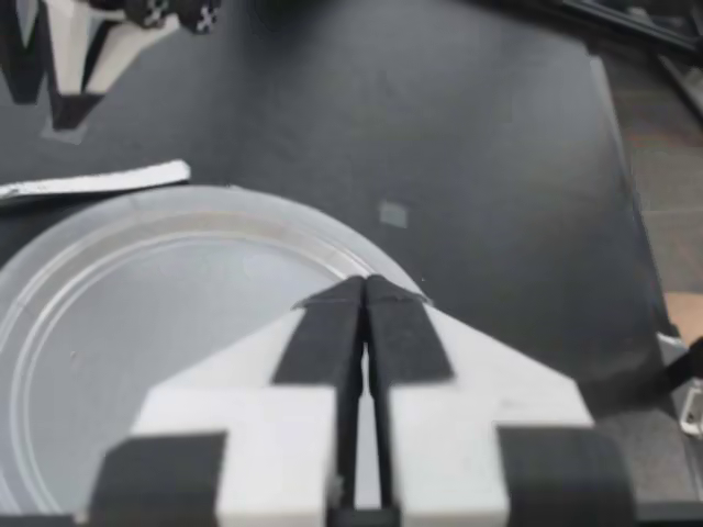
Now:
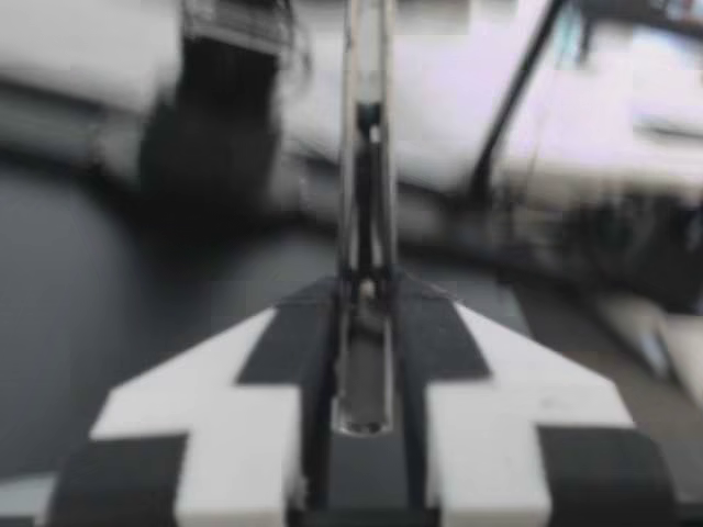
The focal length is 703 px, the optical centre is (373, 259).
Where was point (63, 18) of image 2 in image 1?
out of view
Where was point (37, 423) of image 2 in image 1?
[177, 102]
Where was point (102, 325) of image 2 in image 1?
[222, 23]
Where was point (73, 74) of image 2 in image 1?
out of view
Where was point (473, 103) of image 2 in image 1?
out of view
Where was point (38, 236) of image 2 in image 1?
out of view
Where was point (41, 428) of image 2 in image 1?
[181, 107]
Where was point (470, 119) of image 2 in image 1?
out of view
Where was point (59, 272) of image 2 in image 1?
out of view
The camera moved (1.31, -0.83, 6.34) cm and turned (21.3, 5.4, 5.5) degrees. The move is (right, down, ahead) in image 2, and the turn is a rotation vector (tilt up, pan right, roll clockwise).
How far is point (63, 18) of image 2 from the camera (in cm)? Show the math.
In image 1: out of view, so can't triangulate
Depth ~ 96.9 cm
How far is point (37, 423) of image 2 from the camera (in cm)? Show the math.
In image 1: (177, 102)
Lens distortion: small
Without the rotation = (177, 102) rotated by (-21.3, -5.4, -5.5) degrees = (103, 389)
Parallax in x = 103 - 37 = 66 px
Pixels from centre = 103 - 373 = -270 px
Depth = (focal length * move right - pixels from centre * move ahead) / parallax = (703 * 1.31 - (-270) * 6.34) / 66 = (920.93 - (-1711.8)) / 66 = 2632.73 / 66 = 39.9 cm
